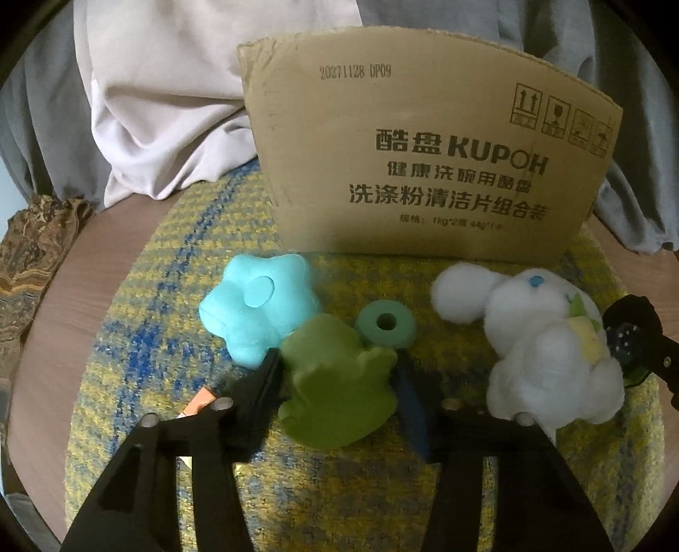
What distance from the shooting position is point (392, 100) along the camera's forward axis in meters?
0.096

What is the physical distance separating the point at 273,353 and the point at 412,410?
0.062m

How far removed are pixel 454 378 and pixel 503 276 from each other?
0.064m

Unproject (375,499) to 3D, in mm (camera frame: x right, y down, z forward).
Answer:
(19, 100, 92)

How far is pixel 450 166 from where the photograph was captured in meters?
0.119

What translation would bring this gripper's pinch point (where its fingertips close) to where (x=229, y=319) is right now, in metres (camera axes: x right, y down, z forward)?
(-0.061, -0.017, 0.009)

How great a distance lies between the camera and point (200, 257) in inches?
8.21

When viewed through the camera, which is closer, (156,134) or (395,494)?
(395,494)

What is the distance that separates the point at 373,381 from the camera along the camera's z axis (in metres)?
0.100

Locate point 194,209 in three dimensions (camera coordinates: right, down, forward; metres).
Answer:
(-0.167, -0.092, 0.265)

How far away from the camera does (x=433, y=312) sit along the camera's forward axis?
155 mm

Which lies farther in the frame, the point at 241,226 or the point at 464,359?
the point at 241,226

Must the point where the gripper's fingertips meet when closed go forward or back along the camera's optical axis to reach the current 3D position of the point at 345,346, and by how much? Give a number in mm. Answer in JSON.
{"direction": "back", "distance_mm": 23}

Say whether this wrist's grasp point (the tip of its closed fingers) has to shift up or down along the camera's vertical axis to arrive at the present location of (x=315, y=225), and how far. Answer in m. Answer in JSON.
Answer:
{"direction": "up", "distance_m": 0.076}

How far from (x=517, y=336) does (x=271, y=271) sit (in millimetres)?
139

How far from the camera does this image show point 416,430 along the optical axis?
0.237 ft

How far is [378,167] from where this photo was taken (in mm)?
128

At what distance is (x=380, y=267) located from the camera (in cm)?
18.1

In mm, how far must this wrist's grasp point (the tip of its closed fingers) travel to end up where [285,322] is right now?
31

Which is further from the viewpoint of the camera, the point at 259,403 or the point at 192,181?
the point at 192,181

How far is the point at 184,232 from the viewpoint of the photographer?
0.237 metres

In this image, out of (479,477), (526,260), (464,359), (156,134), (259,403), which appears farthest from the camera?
(156,134)

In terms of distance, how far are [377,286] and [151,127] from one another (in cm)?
37.5

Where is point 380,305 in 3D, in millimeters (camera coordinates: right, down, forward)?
(25, 10, 146)

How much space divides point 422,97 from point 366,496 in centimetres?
18.8

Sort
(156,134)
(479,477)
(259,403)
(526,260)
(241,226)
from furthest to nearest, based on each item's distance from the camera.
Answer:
(156,134) → (241,226) → (526,260) → (259,403) → (479,477)

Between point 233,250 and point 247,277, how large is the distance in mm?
68
